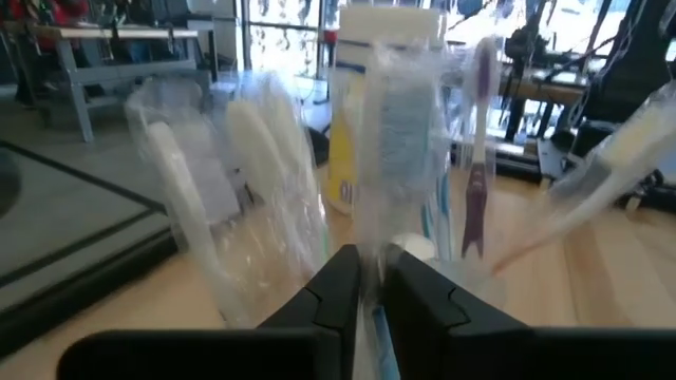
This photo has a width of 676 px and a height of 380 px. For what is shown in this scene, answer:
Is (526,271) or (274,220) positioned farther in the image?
(526,271)

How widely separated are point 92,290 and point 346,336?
0.266m

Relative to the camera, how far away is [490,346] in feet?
0.144

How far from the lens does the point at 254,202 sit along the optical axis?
0.350ft

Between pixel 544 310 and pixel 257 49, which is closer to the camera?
pixel 544 310

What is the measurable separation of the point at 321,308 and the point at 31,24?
3748mm

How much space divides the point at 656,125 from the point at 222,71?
4897 mm

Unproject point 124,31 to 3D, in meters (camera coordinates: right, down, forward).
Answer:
(-1.852, -1.393, 2.900)

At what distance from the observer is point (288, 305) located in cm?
6.6

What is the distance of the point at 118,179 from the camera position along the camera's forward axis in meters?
2.324

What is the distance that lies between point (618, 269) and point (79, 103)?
3582 millimetres

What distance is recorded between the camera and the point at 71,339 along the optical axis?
0.222m

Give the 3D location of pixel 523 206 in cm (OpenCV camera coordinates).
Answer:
(23.7, 1.7, 44.0)

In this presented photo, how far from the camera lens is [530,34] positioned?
67.66 inches

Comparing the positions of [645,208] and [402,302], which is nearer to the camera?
[402,302]

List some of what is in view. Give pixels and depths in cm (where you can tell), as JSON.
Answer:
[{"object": "wooden table", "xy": [593, 285], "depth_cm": 30.7}, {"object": "clear toothbrushing station", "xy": [350, 201]}]

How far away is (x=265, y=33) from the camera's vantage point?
4.807 m

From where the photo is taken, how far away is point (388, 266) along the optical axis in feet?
0.298
